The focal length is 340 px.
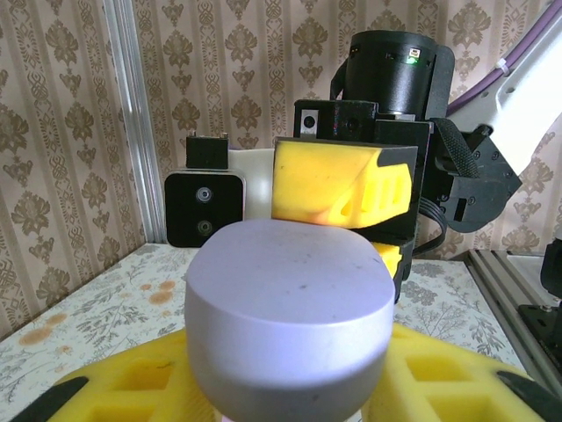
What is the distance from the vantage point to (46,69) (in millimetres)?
572

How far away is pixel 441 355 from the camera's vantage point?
6.8 centimetres

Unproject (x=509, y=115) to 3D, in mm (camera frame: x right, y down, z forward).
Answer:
(165, -70, 247)

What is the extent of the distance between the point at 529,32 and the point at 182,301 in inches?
22.12

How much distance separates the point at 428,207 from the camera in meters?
0.235

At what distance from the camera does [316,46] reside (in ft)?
2.167

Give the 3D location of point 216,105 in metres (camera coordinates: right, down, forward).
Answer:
(-0.146, -0.229, 0.740)

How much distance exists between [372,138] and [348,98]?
81 millimetres

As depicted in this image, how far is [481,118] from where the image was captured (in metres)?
0.257

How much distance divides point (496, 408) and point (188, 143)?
16.5 centimetres

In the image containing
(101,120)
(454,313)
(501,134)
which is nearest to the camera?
(501,134)

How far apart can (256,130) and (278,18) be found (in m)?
0.220

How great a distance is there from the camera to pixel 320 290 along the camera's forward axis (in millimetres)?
60

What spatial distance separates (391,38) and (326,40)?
0.502 m

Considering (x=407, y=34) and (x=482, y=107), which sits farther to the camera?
(x=482, y=107)

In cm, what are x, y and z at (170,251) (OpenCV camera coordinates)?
(-25.6, 9.1, 77.1)

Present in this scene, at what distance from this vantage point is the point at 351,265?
70mm

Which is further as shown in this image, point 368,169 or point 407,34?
point 407,34

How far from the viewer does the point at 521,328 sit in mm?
473

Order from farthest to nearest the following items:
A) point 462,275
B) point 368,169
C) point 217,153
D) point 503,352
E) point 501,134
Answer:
point 462,275
point 503,352
point 501,134
point 217,153
point 368,169

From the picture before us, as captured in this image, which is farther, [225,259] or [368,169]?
[368,169]

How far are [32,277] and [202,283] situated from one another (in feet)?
2.122

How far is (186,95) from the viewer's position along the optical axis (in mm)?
747
